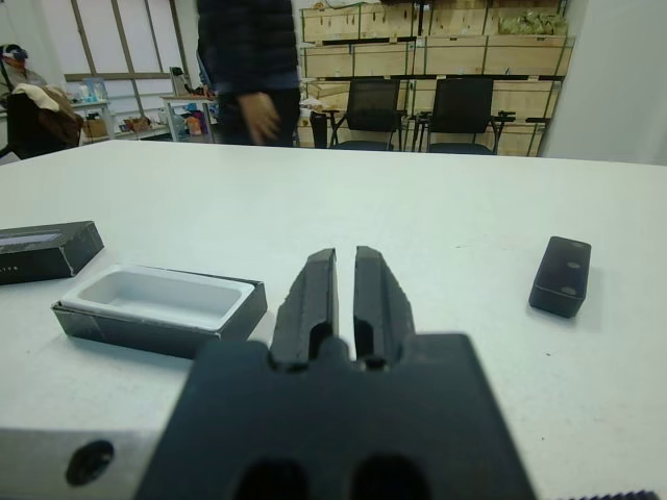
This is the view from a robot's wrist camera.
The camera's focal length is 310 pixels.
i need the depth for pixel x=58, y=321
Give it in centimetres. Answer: 16.9
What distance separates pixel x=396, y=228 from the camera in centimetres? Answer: 30.1
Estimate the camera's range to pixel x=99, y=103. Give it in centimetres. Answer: 301.2
